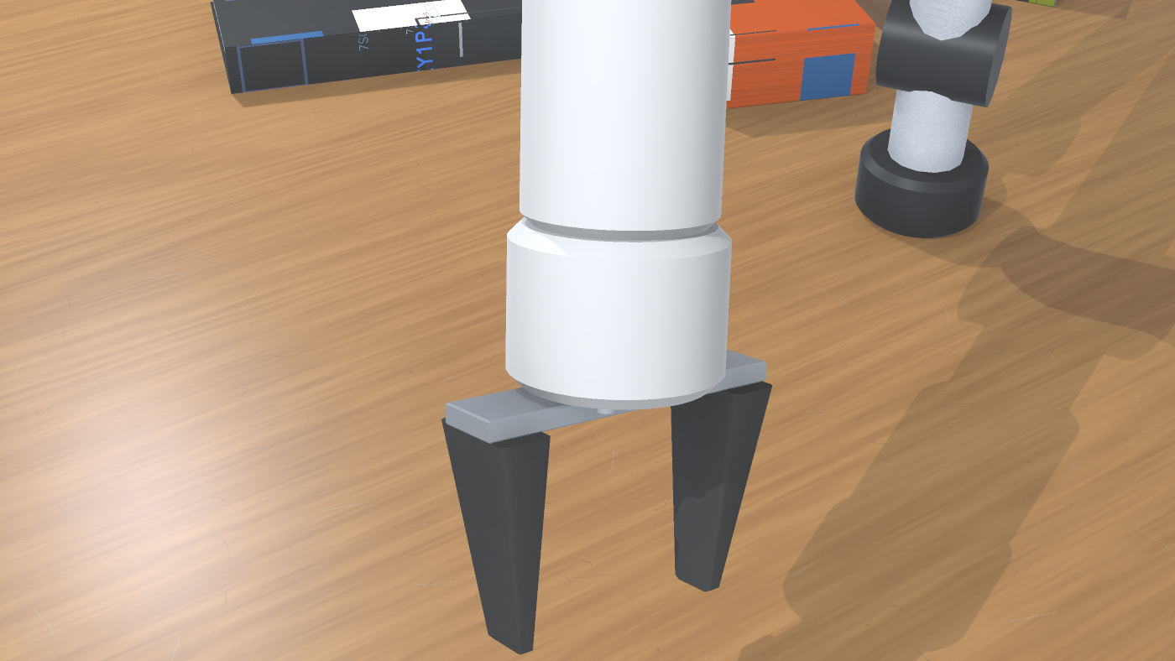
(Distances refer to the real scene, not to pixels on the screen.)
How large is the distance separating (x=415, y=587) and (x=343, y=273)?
227 millimetres

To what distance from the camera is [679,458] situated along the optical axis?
0.446 m

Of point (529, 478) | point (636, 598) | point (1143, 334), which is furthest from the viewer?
point (1143, 334)

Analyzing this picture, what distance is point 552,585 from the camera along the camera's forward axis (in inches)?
24.26

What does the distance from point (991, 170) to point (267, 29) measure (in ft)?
1.466

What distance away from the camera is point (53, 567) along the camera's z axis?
2.034 feet

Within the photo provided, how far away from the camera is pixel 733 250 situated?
0.811 meters

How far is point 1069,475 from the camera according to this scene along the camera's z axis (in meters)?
0.674

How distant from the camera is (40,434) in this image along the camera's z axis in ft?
2.247

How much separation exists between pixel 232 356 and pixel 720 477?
0.366m

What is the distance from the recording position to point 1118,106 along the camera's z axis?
94.5cm

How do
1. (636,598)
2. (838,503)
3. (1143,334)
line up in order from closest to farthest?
(636,598), (838,503), (1143,334)

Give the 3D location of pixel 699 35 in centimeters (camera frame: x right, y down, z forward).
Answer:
(2.7, -7.2, 37.0)

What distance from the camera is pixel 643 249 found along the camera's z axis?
37.7cm

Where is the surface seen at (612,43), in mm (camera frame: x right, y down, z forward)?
(6, -69, 365)

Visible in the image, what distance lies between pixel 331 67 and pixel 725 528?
59.1cm

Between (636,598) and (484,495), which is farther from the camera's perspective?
(636,598)

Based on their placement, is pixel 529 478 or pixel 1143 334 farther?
pixel 1143 334

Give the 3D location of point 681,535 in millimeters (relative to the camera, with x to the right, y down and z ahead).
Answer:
(28, 61, 451)

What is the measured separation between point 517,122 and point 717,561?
52.0cm

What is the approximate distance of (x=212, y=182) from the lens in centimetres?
85.8

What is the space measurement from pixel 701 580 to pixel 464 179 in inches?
18.07

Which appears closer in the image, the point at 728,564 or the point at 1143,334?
the point at 728,564
